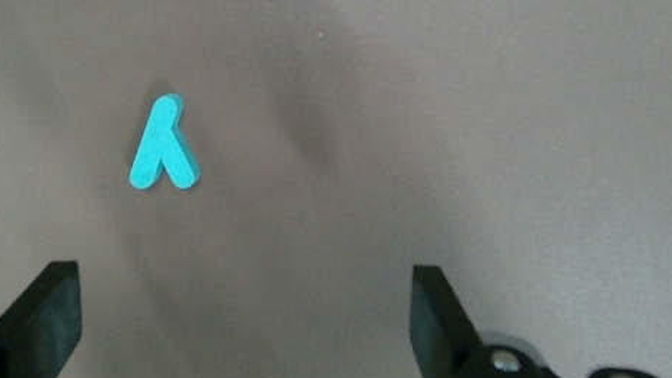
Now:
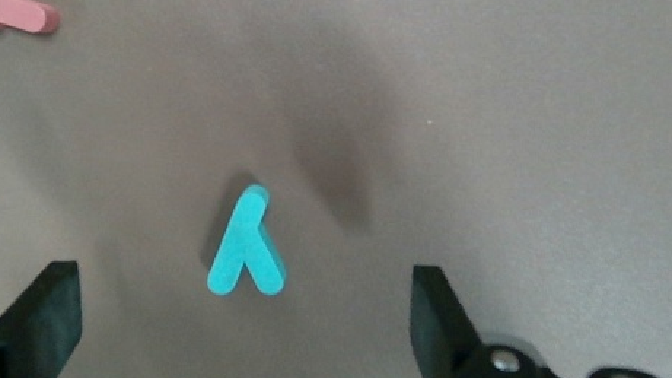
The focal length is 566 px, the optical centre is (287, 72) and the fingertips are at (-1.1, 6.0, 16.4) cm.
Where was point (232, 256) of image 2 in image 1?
[150, 153]
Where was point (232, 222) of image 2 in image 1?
[149, 124]
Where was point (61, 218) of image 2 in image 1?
[2, 127]
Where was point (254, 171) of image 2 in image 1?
[170, 80]
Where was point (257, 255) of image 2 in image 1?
[172, 154]
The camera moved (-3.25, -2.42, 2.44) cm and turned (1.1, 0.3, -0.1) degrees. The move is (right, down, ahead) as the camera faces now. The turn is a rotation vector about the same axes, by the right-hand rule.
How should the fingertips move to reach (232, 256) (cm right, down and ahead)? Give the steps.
Match in image 1: (150, 153)
Lens distortion: small
With the camera's turn undone = (150, 153) rotated by (-1.1, -0.3, 0.1) degrees = (146, 164)
Parallax in y = 164 - 256 = -92 px
Pixels from centre = 164 - 72 = 92 px
Depth = (focal length * move down - pixels from centre * move ahead) / parallax = (566 * (-2.42) - 92 * 2.44) / (-92) = (-1369.72 - 224.48) / (-92) = -1594.2 / (-92) = 17.3 cm
Right of the camera = (x - centre x) * depth / focal length = (232 - 287) * 17.3 / 566 = -1.7 cm
Down from the camera = (y - centre y) * depth / focal length = (256 - 72) * 17.3 / 566 = 5.6 cm
From the fingertips = (right, down, depth) - fingertips = (-1.7, 5.6, 17.3) - (-1.1, 6.0, 16.4) = (-0.6, -0.4, 0.9) cm
Between the fingers? maybe
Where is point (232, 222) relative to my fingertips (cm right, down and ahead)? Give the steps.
Match in image 1: (149, 124)
Lens distortion: small
With the camera's turn undone = (149, 124) rotated by (-1.1, -0.3, 0.1) degrees = (145, 135)
Parallax in x = 145 - 232 = -87 px
Pixels from centre = 145 - 287 = -142 px
Depth = (focal length * move right - pixels from centre * move ahead) / parallax = (566 * (-3.25) - (-142) * 2.44) / (-87) = (-1839.5 - (-346.48)) / (-87) = -1493.02 / (-87) = 17.2 cm
Right of the camera = (x - centre x) * depth / focal length = (232 - 287) * 17.2 / 566 = -1.7 cm
Down from the camera = (y - centre y) * depth / focal length = (222 - 72) * 17.2 / 566 = 4.6 cm
From the fingertips = (right, down, depth) - fingertips = (-1.7, 4.6, 17.2) - (-1.1, 6.0, 16.4) = (-0.6, -1.4, 0.8) cm
Between the fingers? maybe
